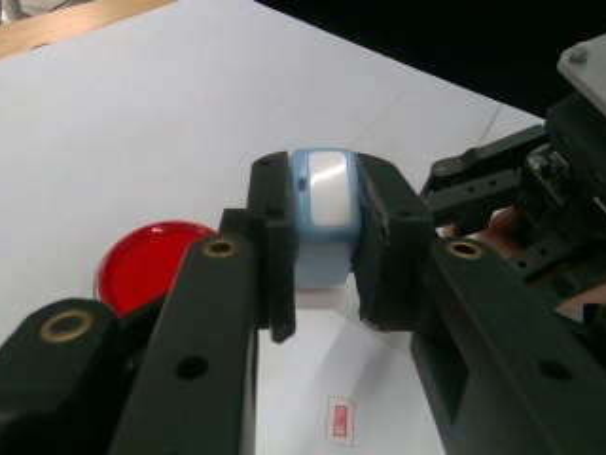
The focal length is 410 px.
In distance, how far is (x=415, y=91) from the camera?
0.449m

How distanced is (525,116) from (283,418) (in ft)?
1.388

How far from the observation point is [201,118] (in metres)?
0.349

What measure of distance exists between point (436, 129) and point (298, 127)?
0.458 feet

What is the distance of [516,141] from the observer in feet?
0.618

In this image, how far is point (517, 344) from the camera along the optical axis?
0.188 ft

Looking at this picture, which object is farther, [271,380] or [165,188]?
[165,188]

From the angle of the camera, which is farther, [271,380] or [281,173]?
[271,380]

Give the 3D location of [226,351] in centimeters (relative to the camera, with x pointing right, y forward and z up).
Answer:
(-1.0, 5.5, -1.7)

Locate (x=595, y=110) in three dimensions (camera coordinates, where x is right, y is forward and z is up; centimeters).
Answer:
(10.2, 14.5, 4.1)

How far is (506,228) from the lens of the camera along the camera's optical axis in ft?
0.688

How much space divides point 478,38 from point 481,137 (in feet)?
0.933

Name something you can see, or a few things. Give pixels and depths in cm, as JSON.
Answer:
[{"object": "round red dish", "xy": [144, 264], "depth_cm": 22.0}, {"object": "small light-blue container", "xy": [322, 249], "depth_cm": 10.2}]

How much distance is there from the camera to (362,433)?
19.4 cm

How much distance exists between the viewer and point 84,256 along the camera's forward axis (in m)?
0.233

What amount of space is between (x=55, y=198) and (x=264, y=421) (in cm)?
19.2

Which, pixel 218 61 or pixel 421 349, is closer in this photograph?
pixel 421 349

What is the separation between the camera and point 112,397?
6.0 cm
